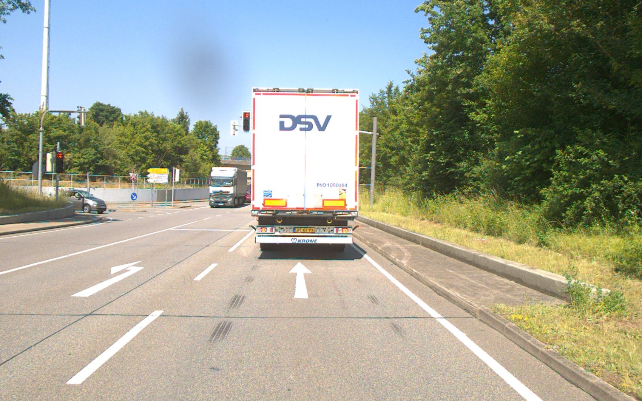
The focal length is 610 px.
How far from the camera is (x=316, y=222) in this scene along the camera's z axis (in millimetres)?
16320

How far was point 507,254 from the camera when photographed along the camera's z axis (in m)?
12.4

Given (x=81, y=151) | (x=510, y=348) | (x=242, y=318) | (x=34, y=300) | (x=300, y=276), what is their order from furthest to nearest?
1. (x=81, y=151)
2. (x=300, y=276)
3. (x=34, y=300)
4. (x=242, y=318)
5. (x=510, y=348)

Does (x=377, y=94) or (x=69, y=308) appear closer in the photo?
(x=69, y=308)

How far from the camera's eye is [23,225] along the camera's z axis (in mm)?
24610

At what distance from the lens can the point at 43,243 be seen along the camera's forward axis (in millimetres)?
18610

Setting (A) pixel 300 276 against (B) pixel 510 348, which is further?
(A) pixel 300 276

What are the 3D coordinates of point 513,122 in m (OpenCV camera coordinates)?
(6.18, -2.37, 19.60)

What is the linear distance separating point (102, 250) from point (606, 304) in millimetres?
13229

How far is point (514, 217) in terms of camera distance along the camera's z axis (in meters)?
16.7

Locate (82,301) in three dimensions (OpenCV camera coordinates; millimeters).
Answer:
(-3453, 1390, 8796)

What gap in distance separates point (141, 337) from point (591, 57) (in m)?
13.4

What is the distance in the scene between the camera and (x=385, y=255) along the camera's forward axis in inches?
638

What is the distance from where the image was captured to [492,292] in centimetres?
927

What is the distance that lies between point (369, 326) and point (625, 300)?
334 cm

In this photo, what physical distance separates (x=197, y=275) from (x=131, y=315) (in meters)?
4.02

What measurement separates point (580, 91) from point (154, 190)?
6221 cm

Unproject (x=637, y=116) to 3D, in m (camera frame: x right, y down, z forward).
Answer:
(6.84, -1.72, 13.23)

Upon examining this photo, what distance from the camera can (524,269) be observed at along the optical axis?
10.3m

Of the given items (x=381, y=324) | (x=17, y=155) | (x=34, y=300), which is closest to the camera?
(x=381, y=324)

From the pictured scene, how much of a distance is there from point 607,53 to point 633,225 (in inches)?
152

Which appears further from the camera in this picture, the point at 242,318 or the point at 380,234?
the point at 380,234

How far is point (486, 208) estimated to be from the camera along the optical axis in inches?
781
